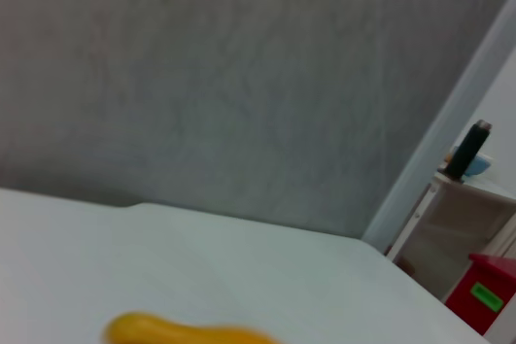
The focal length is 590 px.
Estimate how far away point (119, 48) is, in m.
0.527
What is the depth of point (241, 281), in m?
0.552
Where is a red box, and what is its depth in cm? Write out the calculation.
Location: (482, 293)
Opposite edges: (462, 278), (507, 301)
Size in the image = √((507 − 462)² + (301 − 278)²) = 51 px
Actual size ≈ 12.3 cm
Depth = focal length × actual size ÷ size in the image = 590 × 12.3 ÷ 51 = 142.3 cm
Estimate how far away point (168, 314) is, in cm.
45.4
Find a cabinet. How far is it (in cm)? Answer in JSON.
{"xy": [453, 231], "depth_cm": 175.6}
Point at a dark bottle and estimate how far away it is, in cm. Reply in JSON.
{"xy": [469, 149], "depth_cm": 165.5}
